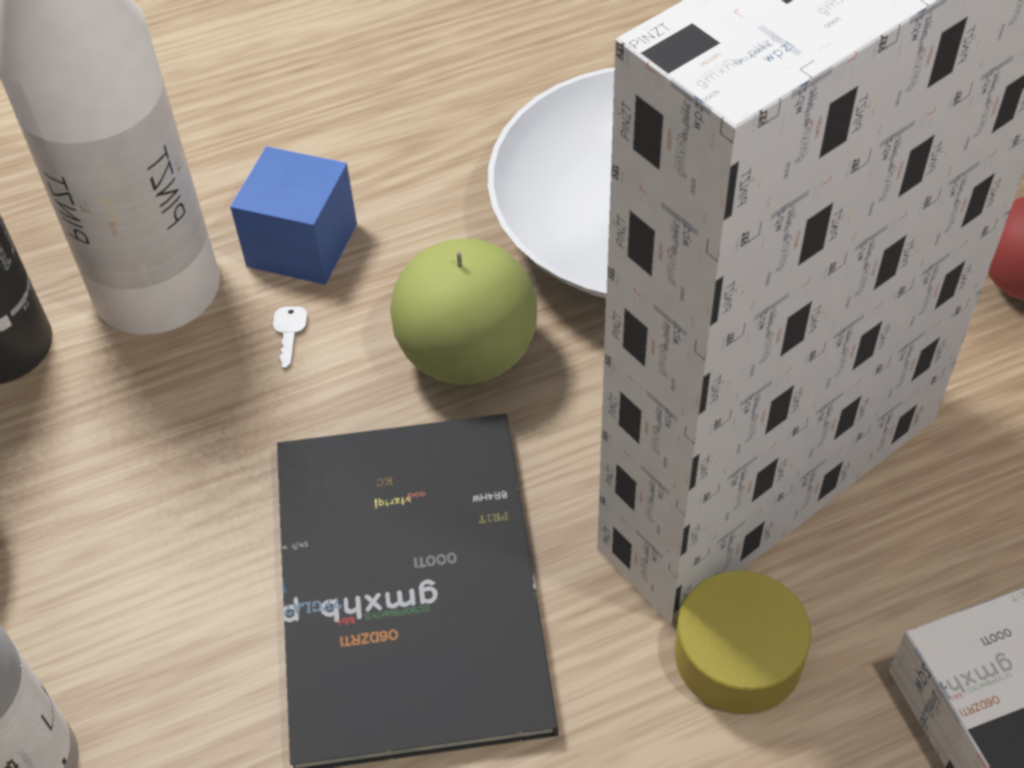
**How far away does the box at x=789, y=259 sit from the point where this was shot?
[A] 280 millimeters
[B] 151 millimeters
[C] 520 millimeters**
[C]

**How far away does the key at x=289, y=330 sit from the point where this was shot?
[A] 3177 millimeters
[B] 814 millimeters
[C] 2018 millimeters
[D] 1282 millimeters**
[B]

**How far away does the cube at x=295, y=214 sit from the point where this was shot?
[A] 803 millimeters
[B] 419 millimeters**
[A]

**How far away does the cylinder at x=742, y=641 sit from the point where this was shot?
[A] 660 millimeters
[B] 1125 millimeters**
[A]

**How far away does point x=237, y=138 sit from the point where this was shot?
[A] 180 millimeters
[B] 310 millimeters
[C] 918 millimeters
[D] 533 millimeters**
[C]

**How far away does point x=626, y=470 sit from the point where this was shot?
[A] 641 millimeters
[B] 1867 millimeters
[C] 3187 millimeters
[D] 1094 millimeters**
[A]

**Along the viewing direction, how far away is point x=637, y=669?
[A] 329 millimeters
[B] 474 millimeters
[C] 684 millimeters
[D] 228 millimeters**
[C]

